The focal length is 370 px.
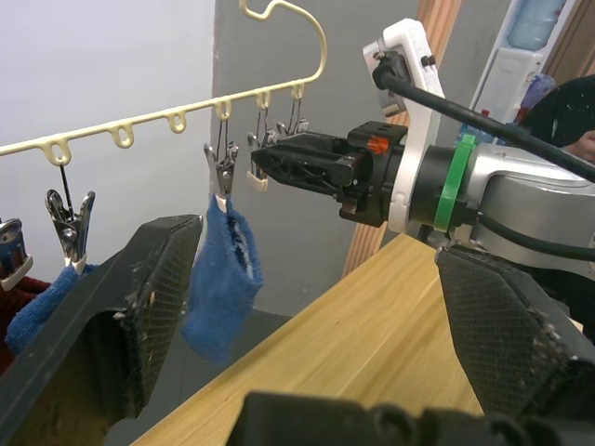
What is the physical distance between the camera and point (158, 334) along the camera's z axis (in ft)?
0.235

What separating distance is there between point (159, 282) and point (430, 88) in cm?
18.9

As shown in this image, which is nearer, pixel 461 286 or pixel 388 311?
pixel 461 286

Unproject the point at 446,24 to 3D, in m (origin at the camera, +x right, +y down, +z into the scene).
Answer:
(0.172, -0.223, 0.406)

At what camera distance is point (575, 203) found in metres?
0.170

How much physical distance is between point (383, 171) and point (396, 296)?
1.003 ft

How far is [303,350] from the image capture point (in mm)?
392

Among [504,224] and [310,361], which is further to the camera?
[310,361]

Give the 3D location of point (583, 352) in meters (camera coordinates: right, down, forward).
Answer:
(0.049, 0.022, 0.061)

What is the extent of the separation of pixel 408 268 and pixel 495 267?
467mm

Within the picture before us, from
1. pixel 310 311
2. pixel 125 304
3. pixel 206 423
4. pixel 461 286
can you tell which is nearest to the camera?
pixel 125 304

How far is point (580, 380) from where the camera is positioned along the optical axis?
6.1 cm

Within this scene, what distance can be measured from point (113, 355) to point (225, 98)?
0.685ft

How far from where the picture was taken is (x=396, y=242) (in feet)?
1.885

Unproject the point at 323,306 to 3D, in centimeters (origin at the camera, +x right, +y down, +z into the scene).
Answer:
(3.5, 10.2, 44.7)

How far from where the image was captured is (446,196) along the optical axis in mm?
195

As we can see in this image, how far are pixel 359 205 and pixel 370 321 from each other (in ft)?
0.847

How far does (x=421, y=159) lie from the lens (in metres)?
0.203

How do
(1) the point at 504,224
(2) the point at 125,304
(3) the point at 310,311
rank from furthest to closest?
1. (3) the point at 310,311
2. (1) the point at 504,224
3. (2) the point at 125,304

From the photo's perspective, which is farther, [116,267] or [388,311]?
[388,311]

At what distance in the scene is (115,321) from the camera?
2.43 inches

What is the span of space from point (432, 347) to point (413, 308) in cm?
5.8

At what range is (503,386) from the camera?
0.074 m
